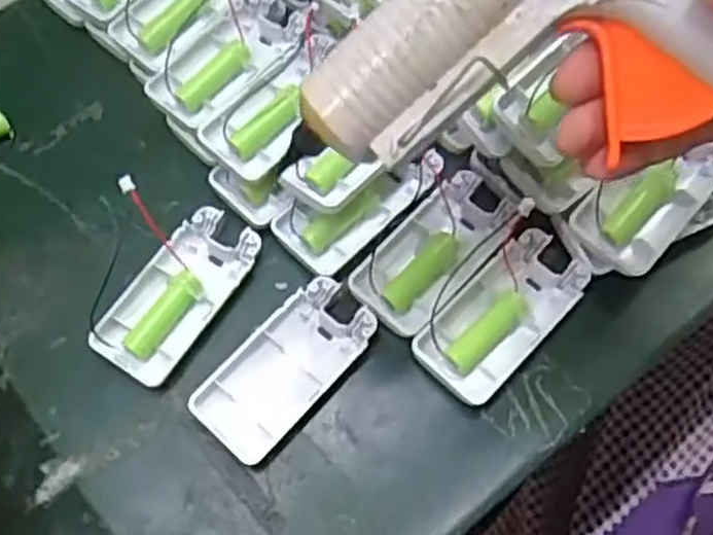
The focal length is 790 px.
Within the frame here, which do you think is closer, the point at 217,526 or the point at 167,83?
the point at 217,526

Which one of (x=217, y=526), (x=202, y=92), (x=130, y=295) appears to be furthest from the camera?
(x=202, y=92)

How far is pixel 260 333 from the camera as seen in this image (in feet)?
1.272

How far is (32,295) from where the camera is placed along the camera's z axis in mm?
406

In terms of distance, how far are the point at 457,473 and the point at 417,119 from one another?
0.183 metres

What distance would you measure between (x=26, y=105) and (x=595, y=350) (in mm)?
345

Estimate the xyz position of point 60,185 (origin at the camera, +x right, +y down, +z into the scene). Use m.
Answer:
(-0.167, -0.046, 0.436)

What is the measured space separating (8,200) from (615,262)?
32.6cm

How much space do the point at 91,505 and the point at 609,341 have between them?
26.6 cm

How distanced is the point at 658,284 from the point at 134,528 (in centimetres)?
28.4

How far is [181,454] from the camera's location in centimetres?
37.3

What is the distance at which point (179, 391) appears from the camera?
384 mm

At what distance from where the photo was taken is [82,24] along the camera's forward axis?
1.546 ft

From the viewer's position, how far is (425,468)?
37.5 cm

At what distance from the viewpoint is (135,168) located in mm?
440

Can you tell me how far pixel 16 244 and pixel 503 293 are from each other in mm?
261

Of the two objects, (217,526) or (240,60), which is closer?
(217,526)

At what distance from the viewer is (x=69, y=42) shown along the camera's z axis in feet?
1.559

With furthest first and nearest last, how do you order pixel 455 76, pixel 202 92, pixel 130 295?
pixel 202 92 → pixel 130 295 → pixel 455 76

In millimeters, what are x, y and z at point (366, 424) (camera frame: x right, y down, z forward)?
(5, 77, 384)

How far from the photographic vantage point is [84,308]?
402 mm

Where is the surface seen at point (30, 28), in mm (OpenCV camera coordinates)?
(-202, -148, 479)
